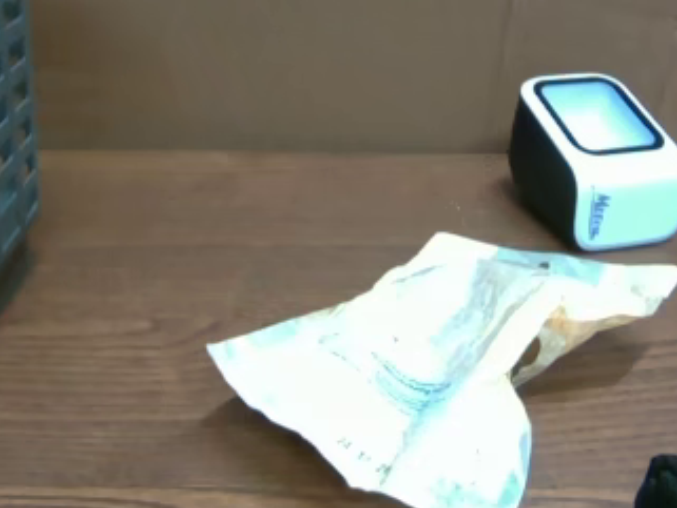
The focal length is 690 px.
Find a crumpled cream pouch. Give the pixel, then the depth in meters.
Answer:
(433,372), 0.315 meters

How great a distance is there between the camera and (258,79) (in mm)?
594

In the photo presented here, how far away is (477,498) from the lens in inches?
10.23

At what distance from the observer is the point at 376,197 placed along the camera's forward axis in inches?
21.51

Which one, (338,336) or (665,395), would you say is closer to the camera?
(338,336)

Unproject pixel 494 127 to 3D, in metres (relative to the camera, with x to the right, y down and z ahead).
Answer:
(0.139, -0.114, 0.622)

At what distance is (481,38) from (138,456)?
439 mm

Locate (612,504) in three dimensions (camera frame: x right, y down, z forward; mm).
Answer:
(117, 107, 301)

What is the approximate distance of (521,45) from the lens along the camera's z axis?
23.03 inches

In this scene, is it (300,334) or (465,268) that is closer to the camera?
(300,334)

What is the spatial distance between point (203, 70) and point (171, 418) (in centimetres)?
35.5

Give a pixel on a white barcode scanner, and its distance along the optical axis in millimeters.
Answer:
(597, 163), 463 millimeters

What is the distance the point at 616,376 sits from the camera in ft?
1.223

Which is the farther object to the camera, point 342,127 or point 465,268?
point 342,127

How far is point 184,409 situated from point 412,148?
1.216 ft

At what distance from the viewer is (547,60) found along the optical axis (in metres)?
0.592

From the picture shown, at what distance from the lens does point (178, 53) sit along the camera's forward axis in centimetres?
58.1

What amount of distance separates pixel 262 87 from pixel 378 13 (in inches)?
4.61

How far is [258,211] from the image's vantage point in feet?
1.700
